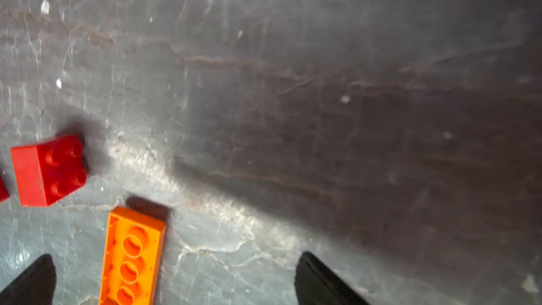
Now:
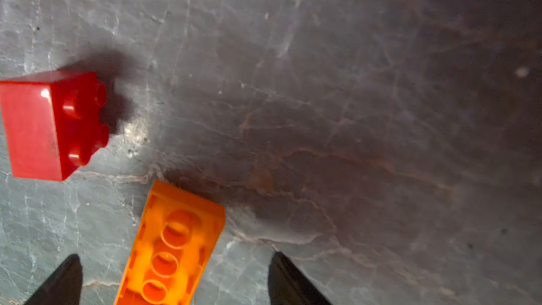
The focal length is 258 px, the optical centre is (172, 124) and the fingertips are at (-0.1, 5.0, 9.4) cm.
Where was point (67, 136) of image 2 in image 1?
[49, 177]
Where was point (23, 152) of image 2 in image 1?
[25, 190]
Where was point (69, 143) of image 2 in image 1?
[50, 181]
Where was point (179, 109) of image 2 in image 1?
[128, 153]
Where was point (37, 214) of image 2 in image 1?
[49, 241]
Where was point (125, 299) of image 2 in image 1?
out of view
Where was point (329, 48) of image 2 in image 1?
[212, 100]
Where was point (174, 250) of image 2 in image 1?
[132, 259]
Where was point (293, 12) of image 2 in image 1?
[185, 81]
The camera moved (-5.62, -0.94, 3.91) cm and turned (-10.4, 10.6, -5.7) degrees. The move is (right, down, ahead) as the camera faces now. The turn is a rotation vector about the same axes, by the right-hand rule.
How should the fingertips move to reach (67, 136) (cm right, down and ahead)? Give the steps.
Same point in image 1: (49, 177)
Lens distortion: small
Corrected for the turn = (49, 177) rotated by (10.4, -10.6, 5.7) degrees = (-16, 117)
Shift in x = -16 - 67 = -83 px
Pixels from centre = -16 - 172 = -188 px
Depth = (focal length * move right - pixels from centre * move ahead) / shift = (258 * (-5.62) - (-188) * 3.91) / (-83) = (-1449.96 - (-735.08)) / (-83) = -714.88 / (-83) = 8.6 cm
Right of the camera = (x - centre x) * depth / focal length = (67 - 172) * 8.6 / 258 = -3.5 cm
Down from the camera = (y - centre y) * depth / focal length = (136 - 124) * 8.6 / 258 = 0.4 cm
From the fingertips = (right, down, depth) - fingertips = (-3.5, 0.4, 8.6) - (-0.1, 5.0, 9.4) = (-3.4, -4.6, -0.8) cm
Between the fingers? no
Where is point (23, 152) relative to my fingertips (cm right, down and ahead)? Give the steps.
Same point in image 1: (25, 190)
Lens distortion: small
Corrected for the turn = (25, 190) rotated by (10.4, -10.6, 5.7) degrees = (-46, 128)
Shift in x = -46 - 23 = -69 px
Pixels from centre = -46 - 172 = -218 px
Depth = (focal length * move right - pixels from centre * move ahead) / shift = (258 * (-5.62) - (-218) * 3.91) / (-69) = (-1449.96 - (-852.38)) / (-69) = -597.58 / (-69) = 8.7 cm
Right of the camera = (x - centre x) * depth / focal length = (23 - 172) * 8.7 / 258 = -5.0 cm
Down from the camera = (y - centre y) * depth / focal length = (152 - 124) * 8.7 / 258 = 0.9 cm
From the fingertips = (right, down, depth) - fingertips = (-5.0, 0.9, 8.7) - (-0.1, 5.0, 9.4) = (-4.9, -4.1, -0.7) cm
Between the fingers? no
